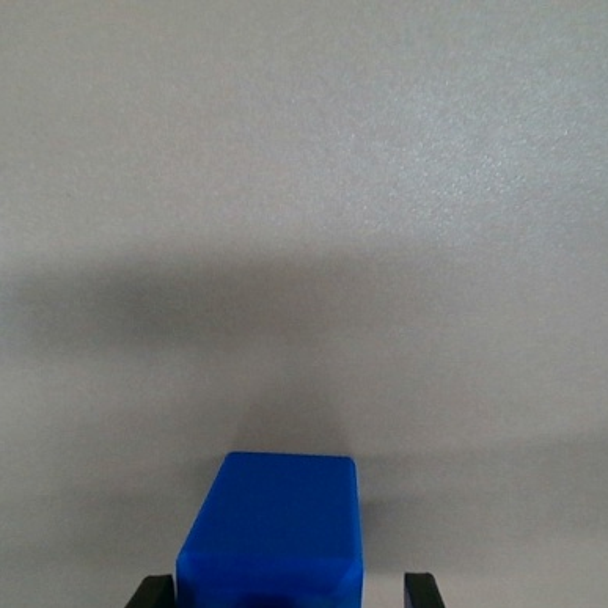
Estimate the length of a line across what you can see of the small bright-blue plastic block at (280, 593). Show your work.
Real size: about 4.4 cm
Edges: (175, 593), (362, 593)
Size in the image = 362 - 175 = 187 px
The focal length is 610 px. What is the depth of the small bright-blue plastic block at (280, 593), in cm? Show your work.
Distance from the camera = focal length * real size / size in the image = 610 * 4.4 / 187 = 14.4 cm
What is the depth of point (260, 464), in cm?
19.8
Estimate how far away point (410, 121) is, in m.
0.184
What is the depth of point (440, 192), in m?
0.189
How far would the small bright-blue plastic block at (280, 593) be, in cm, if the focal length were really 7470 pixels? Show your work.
Distance from the camera = focal length * real size / size in the image = 7470 * 4.4 / 187 = 175.8 cm
